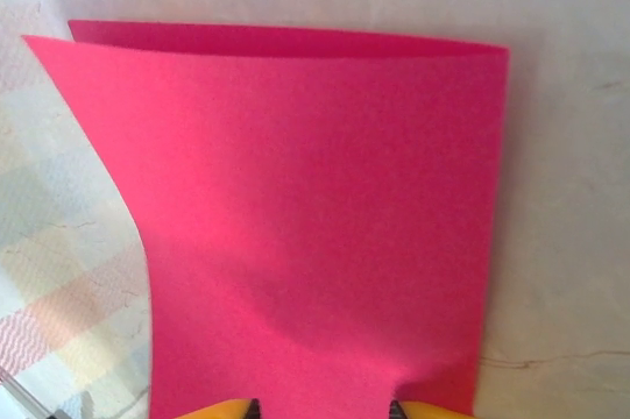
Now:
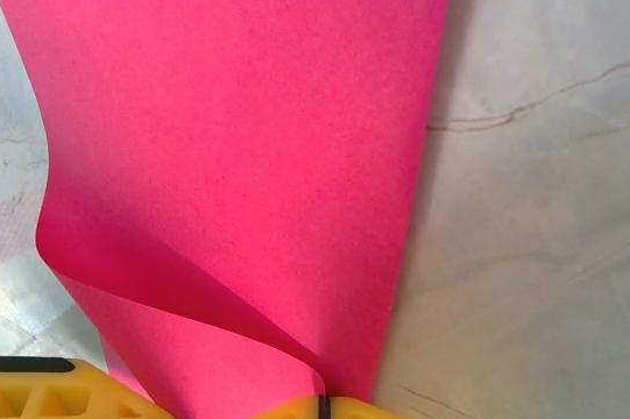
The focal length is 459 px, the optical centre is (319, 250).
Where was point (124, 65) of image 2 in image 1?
[216, 270]
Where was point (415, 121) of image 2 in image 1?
[450, 353]
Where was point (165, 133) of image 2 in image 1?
[253, 318]
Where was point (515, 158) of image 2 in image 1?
[534, 391]
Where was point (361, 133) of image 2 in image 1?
[408, 352]
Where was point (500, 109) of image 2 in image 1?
[516, 358]
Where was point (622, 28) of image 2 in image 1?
[601, 329]
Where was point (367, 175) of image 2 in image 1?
[417, 379]
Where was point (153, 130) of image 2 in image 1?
[242, 314]
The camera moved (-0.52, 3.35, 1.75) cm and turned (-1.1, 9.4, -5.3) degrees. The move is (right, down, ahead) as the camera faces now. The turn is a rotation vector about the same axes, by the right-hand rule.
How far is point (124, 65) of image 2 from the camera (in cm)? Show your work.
Match in image 1: (216, 270)
Lens distortion: small
Corrected for the turn = (216, 270) rotated by (1.1, -9.4, 5.3) degrees = (132, 248)
Shift in y = 248 - 65 = 183 px
Pixels from centre = 248 - 250 = -2 px
Depth = (focal length * move down - pixels from centre * move ahead) / shift = (459 * 3.35 - (-2) * 1.75) / 183 = (1537.65 - (-3.5)) / 183 = 1541.15 / 183 = 8.4 cm
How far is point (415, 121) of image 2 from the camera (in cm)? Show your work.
Match in image 1: (450, 353)
Lens distortion: small
Corrected for the turn = (450, 353) rotated by (1.1, -9.4, 5.3) degrees = (362, 349)
Shift in y = 349 - 121 = 228 px
Pixels from centre = 349 - 250 = 99 px
Depth = (focal length * move down - pixels from centre * move ahead) / shift = (459 * 3.35 - 99 * 1.75) / 228 = (1537.65 - 173.25) / 228 = 1364.4 / 228 = 6.0 cm
